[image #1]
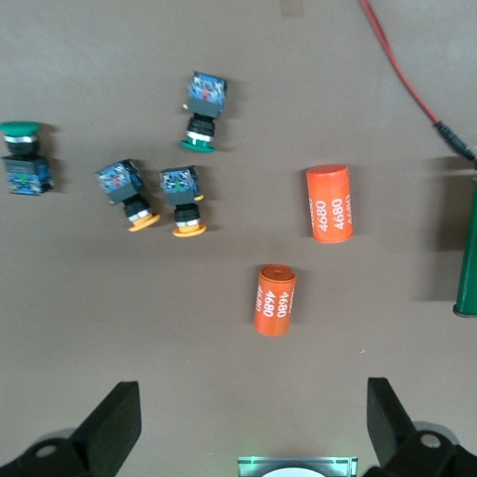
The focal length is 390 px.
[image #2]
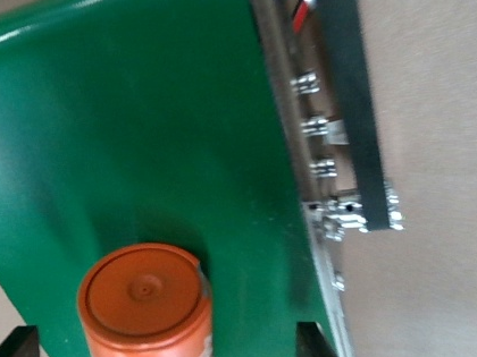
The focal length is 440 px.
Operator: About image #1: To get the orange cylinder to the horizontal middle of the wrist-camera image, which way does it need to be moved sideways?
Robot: left
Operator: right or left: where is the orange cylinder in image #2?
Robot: left
